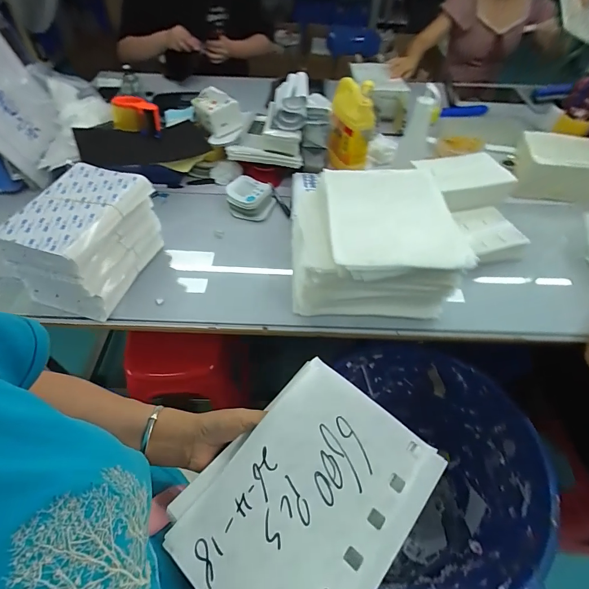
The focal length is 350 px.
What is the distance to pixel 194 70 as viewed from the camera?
51.10 inches

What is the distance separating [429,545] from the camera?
94.0 cm

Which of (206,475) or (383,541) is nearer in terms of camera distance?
(383,541)

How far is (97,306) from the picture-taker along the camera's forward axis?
644mm

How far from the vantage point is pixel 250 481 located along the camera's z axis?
1.144 ft

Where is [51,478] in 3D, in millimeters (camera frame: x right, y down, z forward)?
(-153, 115, 217)

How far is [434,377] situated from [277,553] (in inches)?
27.17

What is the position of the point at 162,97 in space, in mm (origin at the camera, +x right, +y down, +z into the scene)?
(-425, -634, 1118)

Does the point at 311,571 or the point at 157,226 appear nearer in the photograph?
the point at 311,571

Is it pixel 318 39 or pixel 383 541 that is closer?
pixel 383 541

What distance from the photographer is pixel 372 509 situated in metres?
0.325

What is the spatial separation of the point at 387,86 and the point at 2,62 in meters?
1.053

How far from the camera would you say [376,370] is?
93.5 cm

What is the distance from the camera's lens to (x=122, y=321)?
668 millimetres

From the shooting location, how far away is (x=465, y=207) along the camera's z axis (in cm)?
84.3

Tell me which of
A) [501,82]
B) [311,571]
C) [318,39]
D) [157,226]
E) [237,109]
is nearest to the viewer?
[311,571]

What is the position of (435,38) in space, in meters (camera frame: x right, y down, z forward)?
(0.522, -0.951, 1.286)

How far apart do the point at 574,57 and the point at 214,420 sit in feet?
5.541

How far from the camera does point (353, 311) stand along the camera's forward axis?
68.2 centimetres

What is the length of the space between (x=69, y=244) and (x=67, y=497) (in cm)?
44.3

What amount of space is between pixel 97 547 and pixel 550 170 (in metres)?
1.129

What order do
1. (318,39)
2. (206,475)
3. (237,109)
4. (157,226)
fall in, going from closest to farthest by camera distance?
1. (206,475)
2. (157,226)
3. (237,109)
4. (318,39)

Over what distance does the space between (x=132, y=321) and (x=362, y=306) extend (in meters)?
0.445
